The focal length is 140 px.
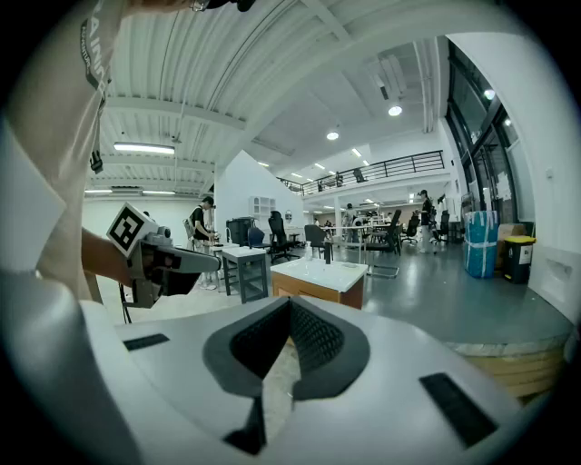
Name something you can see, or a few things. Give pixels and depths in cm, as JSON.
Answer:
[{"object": "dark-legged side table", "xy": [239, 265], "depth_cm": 154.0}]

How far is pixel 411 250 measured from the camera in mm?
3181

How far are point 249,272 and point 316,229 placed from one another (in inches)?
52.36

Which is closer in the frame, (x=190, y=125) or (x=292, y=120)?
(x=190, y=125)

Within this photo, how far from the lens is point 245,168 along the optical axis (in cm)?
417.7

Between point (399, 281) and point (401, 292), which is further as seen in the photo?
point (399, 281)

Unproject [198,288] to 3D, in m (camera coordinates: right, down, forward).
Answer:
(-1.791, 1.140, 2.224)

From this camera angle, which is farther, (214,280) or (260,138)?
(260,138)

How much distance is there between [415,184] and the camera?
427.1 cm

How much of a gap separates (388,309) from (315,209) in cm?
680.9

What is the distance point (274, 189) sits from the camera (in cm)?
520.1

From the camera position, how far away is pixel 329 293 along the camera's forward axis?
2.201ft

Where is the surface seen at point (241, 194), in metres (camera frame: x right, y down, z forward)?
(-1.530, -1.075, 4.044)

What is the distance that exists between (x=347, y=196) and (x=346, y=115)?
3839mm

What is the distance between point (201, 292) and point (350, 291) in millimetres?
2503

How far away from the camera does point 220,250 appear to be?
6.864 ft

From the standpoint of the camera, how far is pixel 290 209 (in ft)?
19.28

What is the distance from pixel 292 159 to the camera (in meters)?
8.48
